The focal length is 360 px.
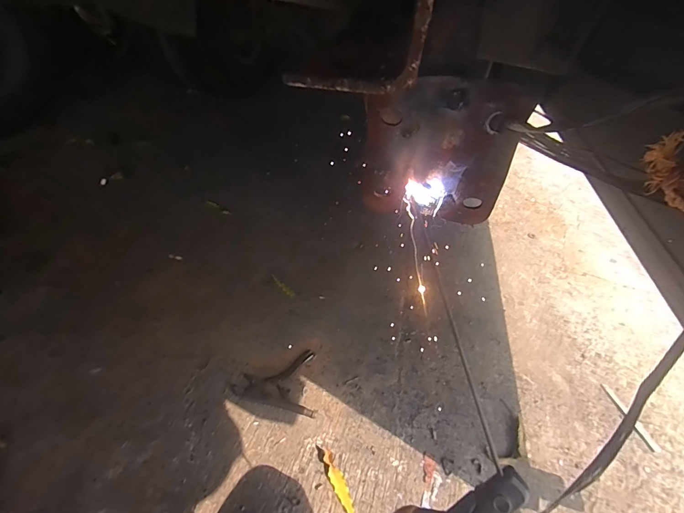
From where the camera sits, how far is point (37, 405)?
82.8cm

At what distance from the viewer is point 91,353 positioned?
3.096 ft

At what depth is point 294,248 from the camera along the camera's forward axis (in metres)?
1.33

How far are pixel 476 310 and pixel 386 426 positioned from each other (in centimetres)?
50.0

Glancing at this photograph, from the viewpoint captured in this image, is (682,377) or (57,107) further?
(57,107)

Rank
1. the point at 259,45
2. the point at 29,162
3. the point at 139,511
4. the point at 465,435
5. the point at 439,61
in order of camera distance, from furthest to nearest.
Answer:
the point at 259,45, the point at 29,162, the point at 465,435, the point at 139,511, the point at 439,61

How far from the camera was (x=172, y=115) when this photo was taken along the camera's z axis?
2042mm

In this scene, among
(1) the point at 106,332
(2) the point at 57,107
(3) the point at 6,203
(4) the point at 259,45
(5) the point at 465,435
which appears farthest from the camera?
(4) the point at 259,45

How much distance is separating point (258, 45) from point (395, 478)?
7.484 ft

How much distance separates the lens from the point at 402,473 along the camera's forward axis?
0.80 m

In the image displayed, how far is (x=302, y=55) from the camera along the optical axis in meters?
2.25

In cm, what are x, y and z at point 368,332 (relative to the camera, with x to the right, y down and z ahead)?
(7.8, 22.7, 108.6)

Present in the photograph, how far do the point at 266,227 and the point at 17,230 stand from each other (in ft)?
2.75

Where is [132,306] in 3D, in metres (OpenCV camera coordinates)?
(-0.620, 0.149, 1.073)

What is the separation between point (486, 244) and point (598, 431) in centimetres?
72.9

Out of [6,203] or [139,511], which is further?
[6,203]

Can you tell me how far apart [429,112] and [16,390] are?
3.568 feet

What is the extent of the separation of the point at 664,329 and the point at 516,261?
48.1 centimetres

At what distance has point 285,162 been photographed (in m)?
1.82

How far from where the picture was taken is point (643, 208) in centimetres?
96.7

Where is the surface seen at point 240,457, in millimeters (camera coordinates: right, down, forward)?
(-221, 438, 791)

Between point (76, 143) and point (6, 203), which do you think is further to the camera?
point (76, 143)

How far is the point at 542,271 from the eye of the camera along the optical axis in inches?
53.10
